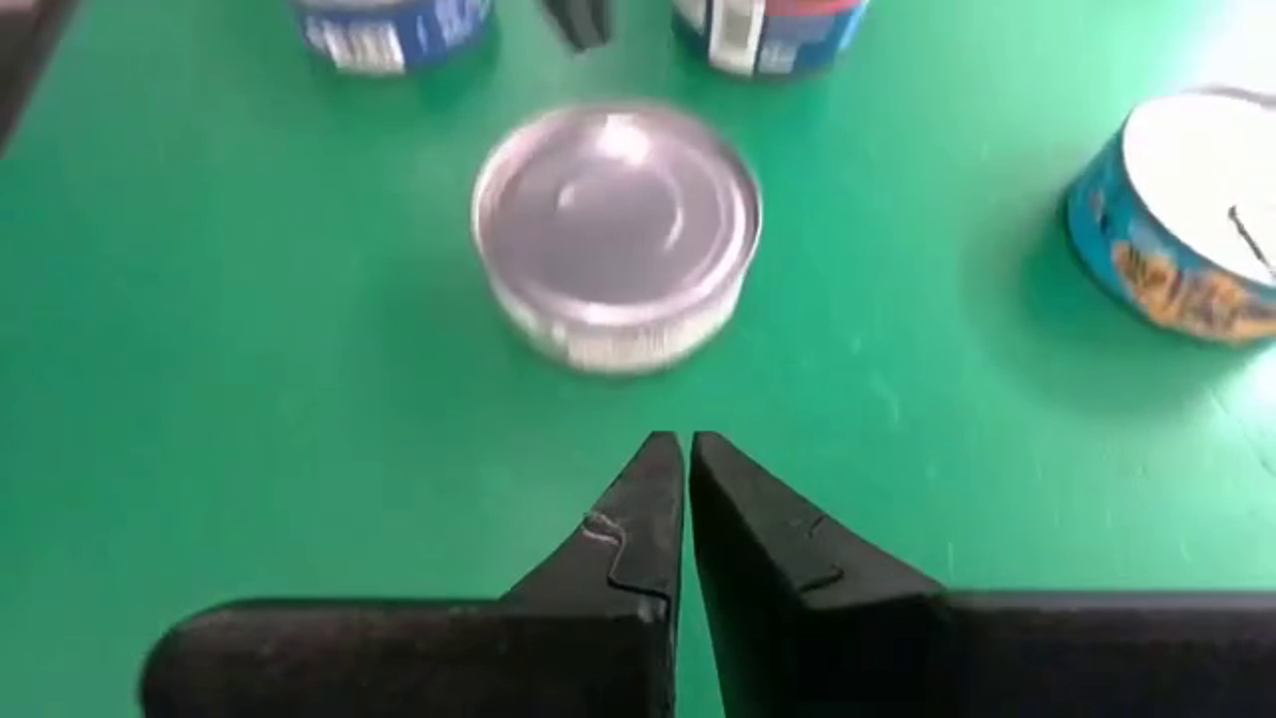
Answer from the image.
The span of the silvery can near <621, 228> from edge to edge is eight centimetres.
Looking through the camera, the silvery can near <621, 228> is about eighteen centimetres away.
